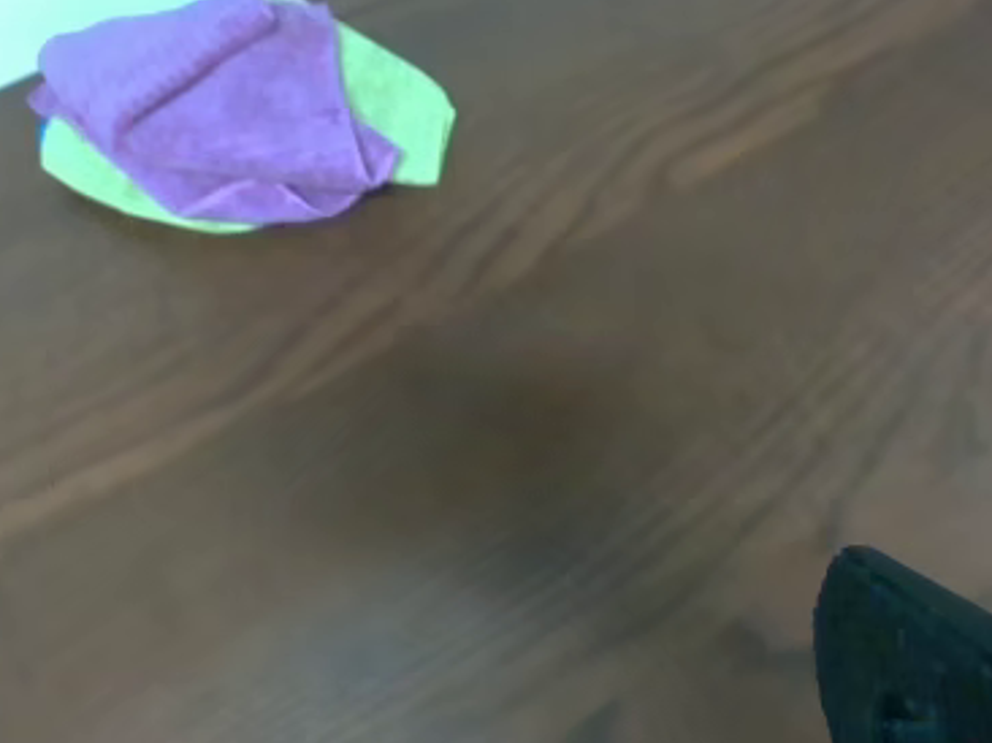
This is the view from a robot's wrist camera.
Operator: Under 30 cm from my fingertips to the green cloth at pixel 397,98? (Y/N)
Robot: N
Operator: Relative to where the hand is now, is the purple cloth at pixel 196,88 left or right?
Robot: left
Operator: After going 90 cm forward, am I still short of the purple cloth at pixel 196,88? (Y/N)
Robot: N
